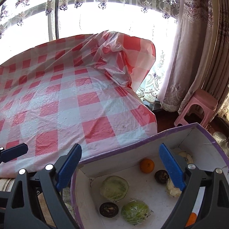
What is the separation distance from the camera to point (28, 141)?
18.2 centimetres

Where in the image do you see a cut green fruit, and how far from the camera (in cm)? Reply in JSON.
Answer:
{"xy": [114, 188], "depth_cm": 18.9}

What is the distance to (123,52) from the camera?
29.5 centimetres

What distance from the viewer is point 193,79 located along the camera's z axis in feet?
2.483

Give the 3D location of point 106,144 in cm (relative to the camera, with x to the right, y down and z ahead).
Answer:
(-1.4, 5.3, 18.8)

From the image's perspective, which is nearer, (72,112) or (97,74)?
(72,112)

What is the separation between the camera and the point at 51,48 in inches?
18.24

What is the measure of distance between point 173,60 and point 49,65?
0.951 meters

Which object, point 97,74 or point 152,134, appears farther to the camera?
point 97,74

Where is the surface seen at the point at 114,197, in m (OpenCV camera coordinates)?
(-0.003, 0.172, 0.179)

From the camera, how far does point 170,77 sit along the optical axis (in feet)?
2.925

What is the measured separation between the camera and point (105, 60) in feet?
1.300

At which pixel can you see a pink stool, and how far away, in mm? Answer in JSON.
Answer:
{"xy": [205, 98], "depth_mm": 749}

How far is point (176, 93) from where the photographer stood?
0.929 m

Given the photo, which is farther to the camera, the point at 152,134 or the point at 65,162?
the point at 152,134

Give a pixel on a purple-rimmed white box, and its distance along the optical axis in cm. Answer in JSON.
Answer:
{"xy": [129, 160], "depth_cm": 22.4}

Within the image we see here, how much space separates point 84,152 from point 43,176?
0.396ft

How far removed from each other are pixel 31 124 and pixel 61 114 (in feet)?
0.296

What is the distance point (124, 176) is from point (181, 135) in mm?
180

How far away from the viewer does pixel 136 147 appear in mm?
192
